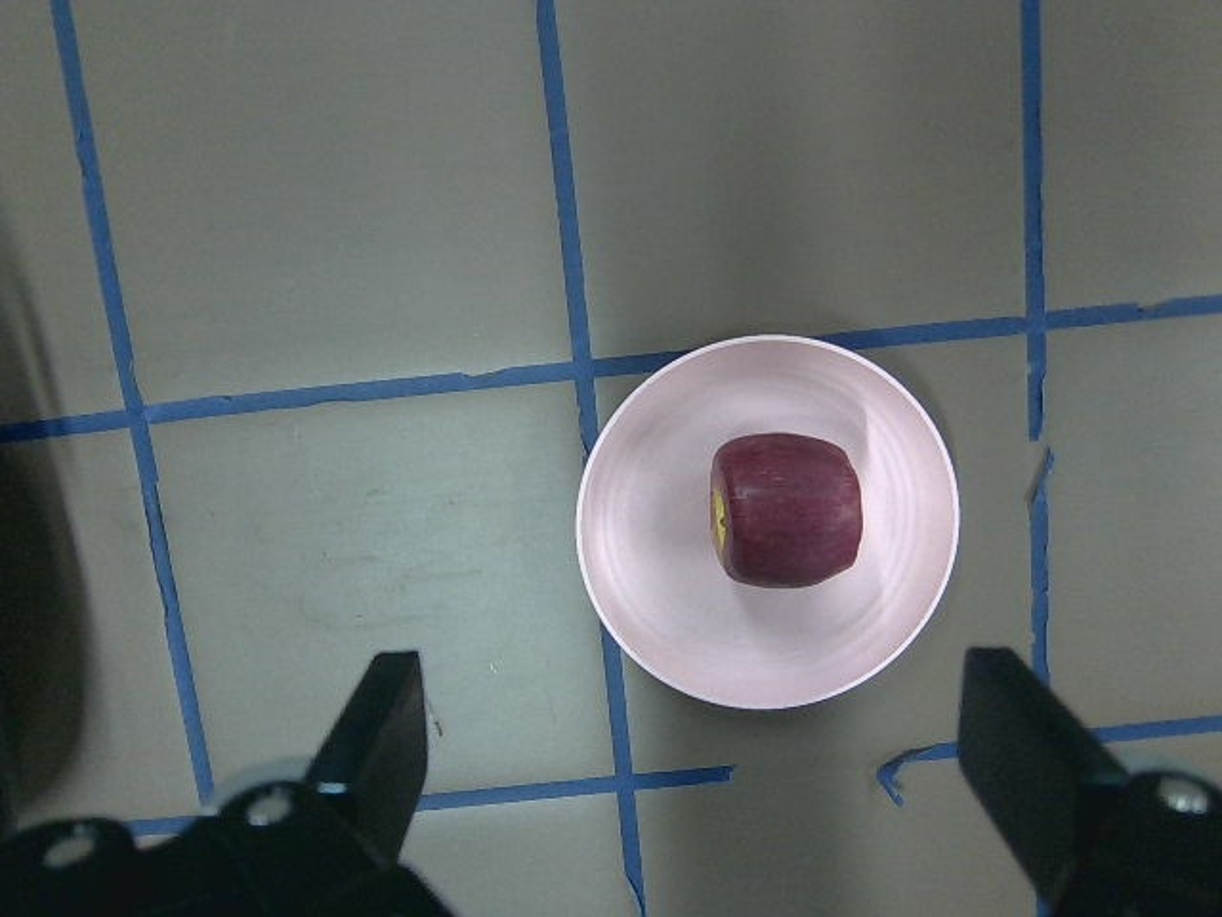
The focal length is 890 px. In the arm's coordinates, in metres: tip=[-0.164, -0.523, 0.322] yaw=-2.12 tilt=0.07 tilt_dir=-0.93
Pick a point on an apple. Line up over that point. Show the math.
Apple: pixel (787, 488)
Going straight down, the gripper lands at: (646, 444)
Error right in the picture ≈ 0.063 m
Error up in the picture ≈ -0.012 m
Picture right, in the arm's axes = (cos(yaw), sin(yaw)) = (cos(-2.12), sin(-2.12)) = (-0.522, -0.853)
Picture up, in the arm's axes = (-sin(yaw), cos(yaw)) = (0.853, -0.522)
Move = error right × picture right + error up × picture up = 0.063 × (-0.522, -0.853) + (-0.012) × (0.853, -0.522) = (-0.043, -0.047) m
Goal = tip + move = (-0.164, -0.523) + (-0.043, -0.047) = (-0.207, -0.570) m
Distance to move = √((-0.043)² + (-0.047)²) = 0.064 m
Already lined up (within 0.02 m)? 0.064 ≥ 0.02, so no
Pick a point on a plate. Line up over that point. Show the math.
Plate: pixel (736, 644)
Going straight down, the gripper lands at: (646, 444)
Error right in the picture ≈ 0.049 m
Error up in the picture ≈ -0.112 m
Picture right, in the arm's axes = (cos(yaw), sin(yaw)) = (cos(-2.12), sin(-2.12)) = (-0.522, -0.853)
Picture up, in the arm's axes = (-sin(yaw), cos(yaw)) = (0.853, -0.522)
Move = error right × picture right + error up × picture up = 0.049 × (-0.522, -0.853) + (-0.112) × (0.853, -0.522) = (-0.121, 0.017) m
Goal = tip + move = (-0.164, -0.523) + (-0.121, 0.017) = (-0.285, -0.506) m
Distance to move = √((-0.121)² + 0.017²) = 0.122 m
Already lined up (within 0.02 m)? 0.122 ≥ 0.02, so no
